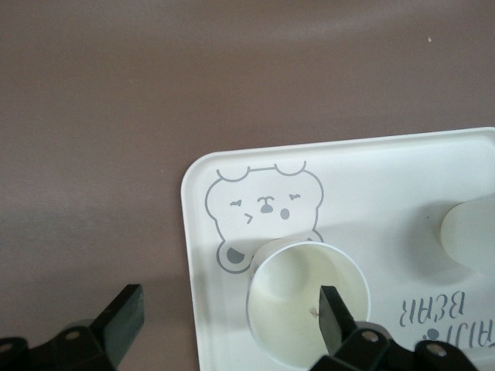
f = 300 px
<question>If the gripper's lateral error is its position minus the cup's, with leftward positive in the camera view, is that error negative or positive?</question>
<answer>positive</answer>
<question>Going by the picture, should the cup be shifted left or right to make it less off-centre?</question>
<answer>left</answer>
